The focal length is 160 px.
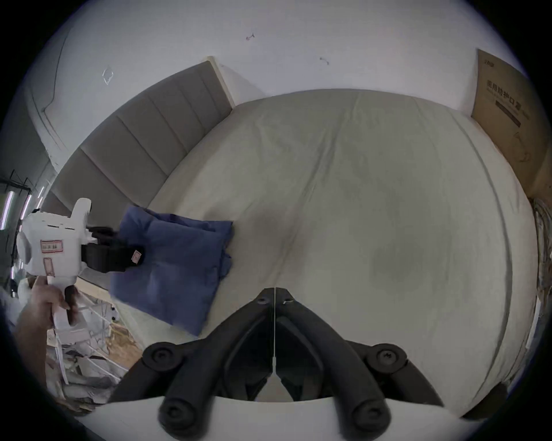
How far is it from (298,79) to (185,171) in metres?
0.73

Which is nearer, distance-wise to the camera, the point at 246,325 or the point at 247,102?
the point at 246,325

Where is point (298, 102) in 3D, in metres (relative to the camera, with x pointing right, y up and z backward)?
(0.096, 0.516, -0.586)

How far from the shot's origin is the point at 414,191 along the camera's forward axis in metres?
0.23

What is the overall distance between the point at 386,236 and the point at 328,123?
0.37 metres

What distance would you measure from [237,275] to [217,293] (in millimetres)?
47

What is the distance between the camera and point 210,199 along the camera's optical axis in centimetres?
36.6

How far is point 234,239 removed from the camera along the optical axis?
28.2cm

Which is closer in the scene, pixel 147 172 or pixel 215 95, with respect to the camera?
pixel 147 172

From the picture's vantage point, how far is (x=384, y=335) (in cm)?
14.1

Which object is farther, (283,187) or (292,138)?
(292,138)

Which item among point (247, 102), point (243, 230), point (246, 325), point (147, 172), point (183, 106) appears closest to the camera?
point (246, 325)

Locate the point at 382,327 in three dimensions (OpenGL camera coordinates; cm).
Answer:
(13.3, -13.5, -14.7)

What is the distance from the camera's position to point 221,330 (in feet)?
0.20

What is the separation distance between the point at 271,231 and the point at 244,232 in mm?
50

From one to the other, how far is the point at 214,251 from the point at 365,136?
43.3 centimetres

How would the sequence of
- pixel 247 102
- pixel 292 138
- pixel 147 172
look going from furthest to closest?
pixel 247 102
pixel 147 172
pixel 292 138

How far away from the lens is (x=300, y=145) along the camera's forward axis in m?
0.38

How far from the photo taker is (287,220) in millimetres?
272

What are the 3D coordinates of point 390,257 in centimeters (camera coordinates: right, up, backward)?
(16.3, -5.2, -19.1)

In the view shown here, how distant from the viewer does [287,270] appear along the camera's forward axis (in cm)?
22.6

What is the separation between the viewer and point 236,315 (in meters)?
0.07

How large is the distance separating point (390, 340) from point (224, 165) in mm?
517
